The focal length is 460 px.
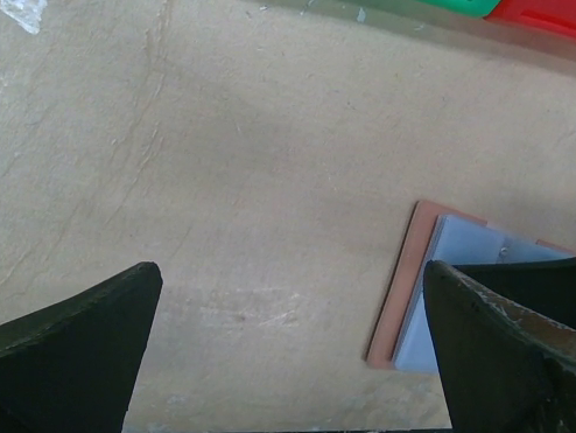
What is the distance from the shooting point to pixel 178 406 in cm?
23.4

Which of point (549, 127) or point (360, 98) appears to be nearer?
point (360, 98)

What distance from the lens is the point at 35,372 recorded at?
84mm

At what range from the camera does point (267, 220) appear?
0.759 ft

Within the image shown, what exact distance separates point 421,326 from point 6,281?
0.214 m

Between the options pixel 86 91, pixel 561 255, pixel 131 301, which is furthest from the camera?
pixel 561 255

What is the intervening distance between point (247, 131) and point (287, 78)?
0.033m

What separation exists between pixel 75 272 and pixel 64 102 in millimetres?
73

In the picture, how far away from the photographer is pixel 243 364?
0.242 metres

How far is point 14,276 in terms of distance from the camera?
0.196 metres

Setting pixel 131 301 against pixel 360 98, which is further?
pixel 360 98

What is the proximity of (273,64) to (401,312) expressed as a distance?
15.9 cm

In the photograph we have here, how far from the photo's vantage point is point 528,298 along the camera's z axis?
0.213 m

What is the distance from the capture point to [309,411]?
0.263 metres

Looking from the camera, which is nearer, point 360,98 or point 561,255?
point 360,98

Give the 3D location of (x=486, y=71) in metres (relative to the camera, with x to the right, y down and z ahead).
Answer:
(0.121, -0.088, 0.264)

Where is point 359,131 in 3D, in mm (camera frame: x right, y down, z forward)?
(39, -46, 240)

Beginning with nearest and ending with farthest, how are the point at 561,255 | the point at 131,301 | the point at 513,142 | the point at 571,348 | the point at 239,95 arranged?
the point at 571,348 < the point at 131,301 < the point at 239,95 < the point at 513,142 < the point at 561,255

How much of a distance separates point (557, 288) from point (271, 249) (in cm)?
13.8

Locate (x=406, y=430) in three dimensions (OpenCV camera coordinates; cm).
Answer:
(7.7, 13.8, 29.4)

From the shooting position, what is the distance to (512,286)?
0.219 meters

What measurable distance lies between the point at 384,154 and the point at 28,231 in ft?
0.574

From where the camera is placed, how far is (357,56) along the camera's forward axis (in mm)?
232
